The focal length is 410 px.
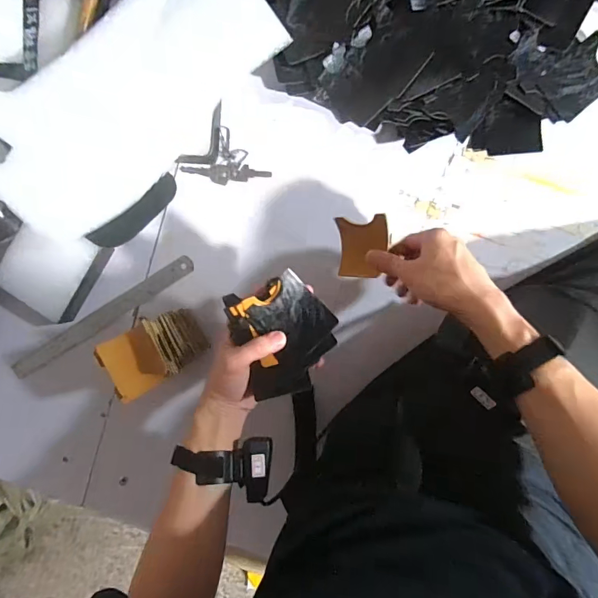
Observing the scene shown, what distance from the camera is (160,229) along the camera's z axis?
583mm

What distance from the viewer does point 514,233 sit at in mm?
550

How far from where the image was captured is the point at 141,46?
533 millimetres

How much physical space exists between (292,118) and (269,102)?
3.7 cm

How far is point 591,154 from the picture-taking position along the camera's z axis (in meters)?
0.536

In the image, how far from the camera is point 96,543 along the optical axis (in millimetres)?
1493

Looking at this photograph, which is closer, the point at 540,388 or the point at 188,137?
the point at 540,388

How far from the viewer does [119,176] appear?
1.851 feet

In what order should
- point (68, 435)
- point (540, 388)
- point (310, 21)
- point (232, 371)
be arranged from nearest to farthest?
point (540, 388), point (232, 371), point (310, 21), point (68, 435)

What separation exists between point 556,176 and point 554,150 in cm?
3.2

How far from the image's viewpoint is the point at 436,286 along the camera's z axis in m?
0.411

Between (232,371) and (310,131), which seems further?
(310,131)

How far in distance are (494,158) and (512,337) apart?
0.294 m

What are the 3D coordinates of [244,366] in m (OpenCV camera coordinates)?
(-0.059, 0.075, 0.433)

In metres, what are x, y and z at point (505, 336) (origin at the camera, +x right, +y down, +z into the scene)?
(0.182, 0.035, 0.360)

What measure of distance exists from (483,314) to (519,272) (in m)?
0.225

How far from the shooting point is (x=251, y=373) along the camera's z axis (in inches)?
18.02

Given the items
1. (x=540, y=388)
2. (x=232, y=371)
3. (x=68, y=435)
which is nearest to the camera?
(x=540, y=388)

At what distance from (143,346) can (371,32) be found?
471mm

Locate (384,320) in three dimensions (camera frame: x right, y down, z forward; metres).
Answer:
(0.117, 0.034, 0.558)

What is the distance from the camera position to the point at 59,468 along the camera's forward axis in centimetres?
61.6

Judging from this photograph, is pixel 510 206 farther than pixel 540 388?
Yes
